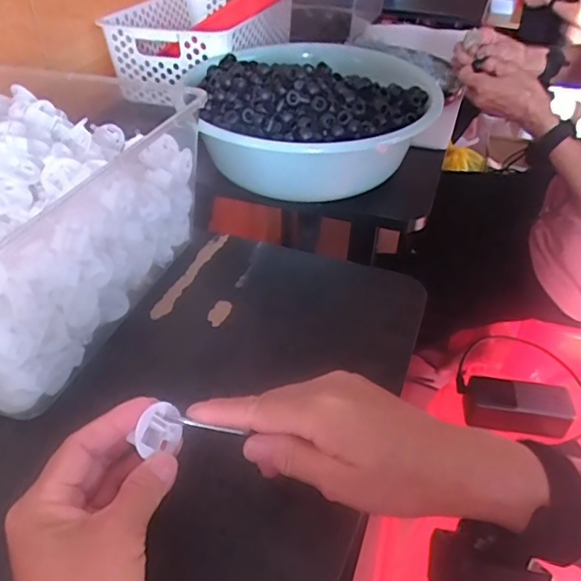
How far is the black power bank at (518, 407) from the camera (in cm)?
71.3
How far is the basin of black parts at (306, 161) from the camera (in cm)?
65.1
